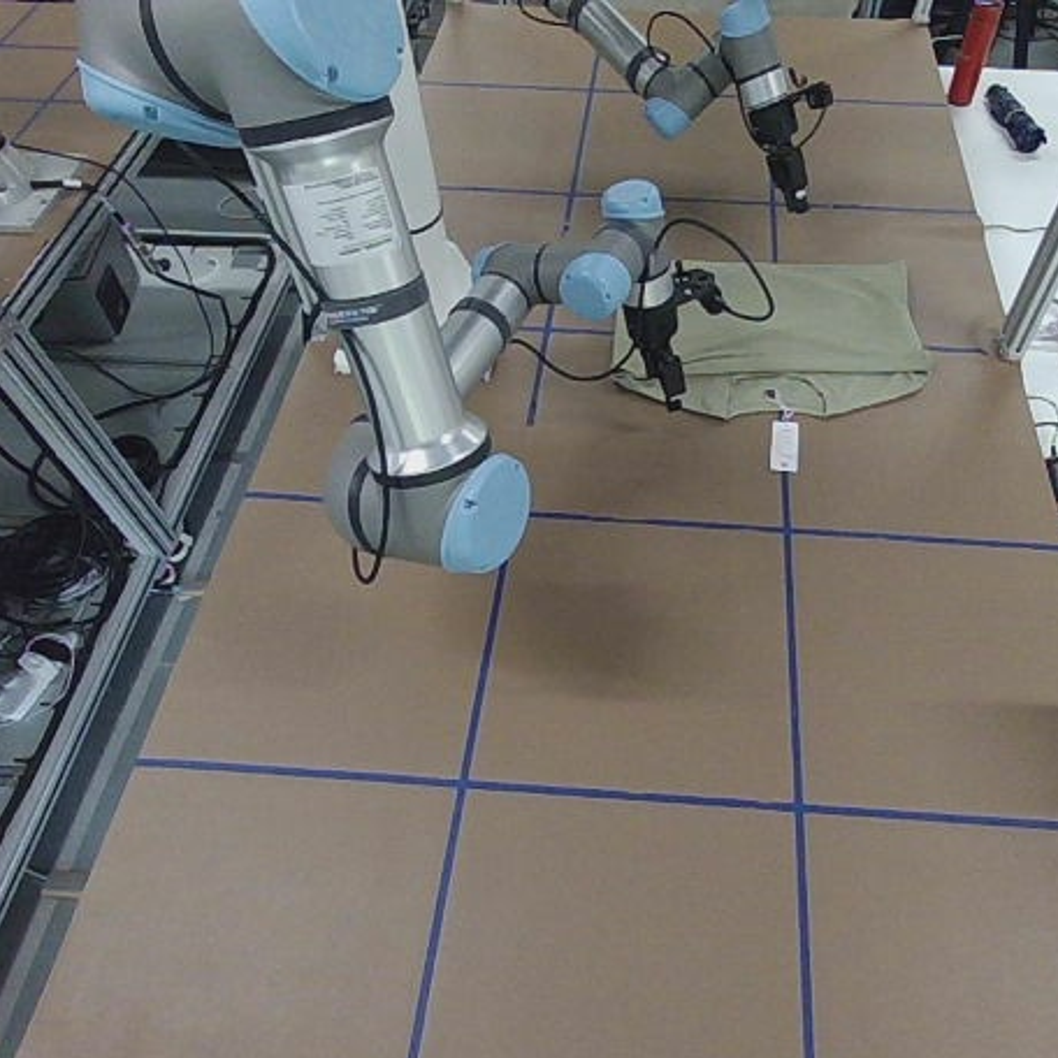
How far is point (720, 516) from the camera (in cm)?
125.3
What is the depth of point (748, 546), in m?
1.221
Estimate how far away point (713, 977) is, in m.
0.903
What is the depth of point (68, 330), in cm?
244.5
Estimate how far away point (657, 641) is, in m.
1.129
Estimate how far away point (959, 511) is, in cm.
126.2
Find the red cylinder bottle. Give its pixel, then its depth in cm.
(980, 35), 197.9 cm
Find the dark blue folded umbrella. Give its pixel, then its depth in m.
(1005, 107), 2.043 m
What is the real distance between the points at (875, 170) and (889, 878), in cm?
142.8
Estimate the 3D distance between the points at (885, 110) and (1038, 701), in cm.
141.8
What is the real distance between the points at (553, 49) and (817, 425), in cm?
130.9
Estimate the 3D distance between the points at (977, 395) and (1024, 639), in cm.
45.0
